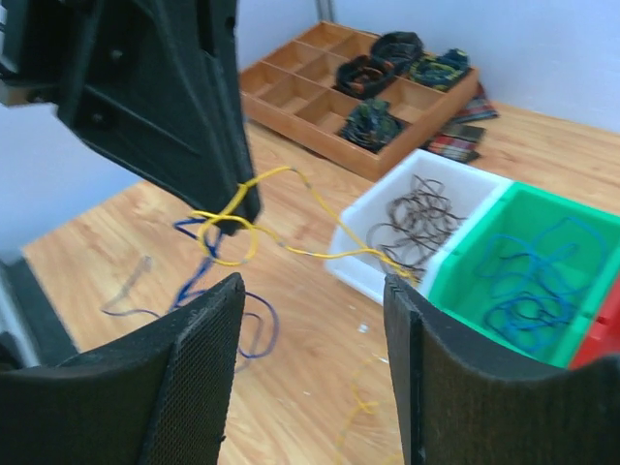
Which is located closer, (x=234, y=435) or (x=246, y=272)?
(x=234, y=435)

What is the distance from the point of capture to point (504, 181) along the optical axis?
1.400 ft

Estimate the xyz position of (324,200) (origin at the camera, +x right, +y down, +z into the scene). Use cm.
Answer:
(2.1, -4.6, 58.5)

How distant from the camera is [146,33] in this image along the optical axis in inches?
6.10

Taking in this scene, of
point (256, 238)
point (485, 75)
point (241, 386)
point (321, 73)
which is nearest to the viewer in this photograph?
point (241, 386)

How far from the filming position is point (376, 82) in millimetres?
629

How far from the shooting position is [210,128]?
161mm

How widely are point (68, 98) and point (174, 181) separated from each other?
1.96 inches

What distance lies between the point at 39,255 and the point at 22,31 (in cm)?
55.8

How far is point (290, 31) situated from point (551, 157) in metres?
0.550

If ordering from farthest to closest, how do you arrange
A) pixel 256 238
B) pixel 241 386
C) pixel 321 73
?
pixel 321 73
pixel 256 238
pixel 241 386

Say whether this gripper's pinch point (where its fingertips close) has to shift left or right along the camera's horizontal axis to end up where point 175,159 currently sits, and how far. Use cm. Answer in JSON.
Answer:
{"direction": "left", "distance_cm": 5.7}

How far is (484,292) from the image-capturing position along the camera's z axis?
1.382 feet

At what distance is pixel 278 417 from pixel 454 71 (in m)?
0.575

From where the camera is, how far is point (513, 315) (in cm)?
39.4

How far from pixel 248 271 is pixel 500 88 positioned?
512mm

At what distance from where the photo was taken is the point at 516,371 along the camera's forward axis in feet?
0.197

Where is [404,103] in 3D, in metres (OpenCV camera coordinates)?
(0.157, -0.213, 0.678)

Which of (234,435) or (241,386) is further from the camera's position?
(241,386)

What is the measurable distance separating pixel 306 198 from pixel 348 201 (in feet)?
0.205

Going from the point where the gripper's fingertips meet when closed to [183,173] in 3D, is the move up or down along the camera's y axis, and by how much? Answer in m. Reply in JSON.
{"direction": "up", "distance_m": 0.043}

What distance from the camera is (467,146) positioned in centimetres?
59.9

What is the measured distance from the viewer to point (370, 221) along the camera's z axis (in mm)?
462

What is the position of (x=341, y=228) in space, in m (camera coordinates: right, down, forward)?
(0.034, -0.005, 0.440)

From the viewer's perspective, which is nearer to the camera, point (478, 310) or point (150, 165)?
point (150, 165)

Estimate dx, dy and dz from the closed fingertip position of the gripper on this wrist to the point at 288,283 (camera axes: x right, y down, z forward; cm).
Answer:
(-2.6, 4.0, 33.8)

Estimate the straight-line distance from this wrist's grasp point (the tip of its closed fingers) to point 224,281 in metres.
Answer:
0.033
